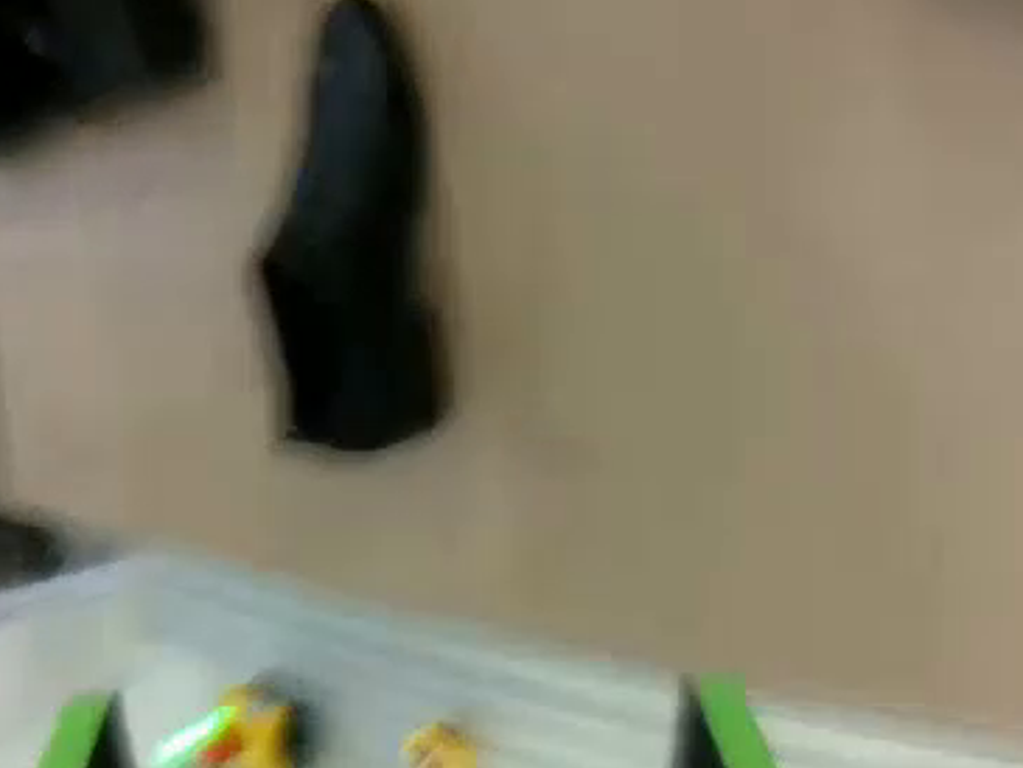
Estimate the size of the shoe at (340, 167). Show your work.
Physical size: about 26.2 cm
Opposite edges: (327, 13), (364, 452)
Apparent size = sqrt((364 - 327)^2 + (452 - 13)^2) = 441 px
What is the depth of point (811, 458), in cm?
44.5
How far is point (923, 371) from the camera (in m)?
0.399
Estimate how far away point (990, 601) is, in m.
0.389
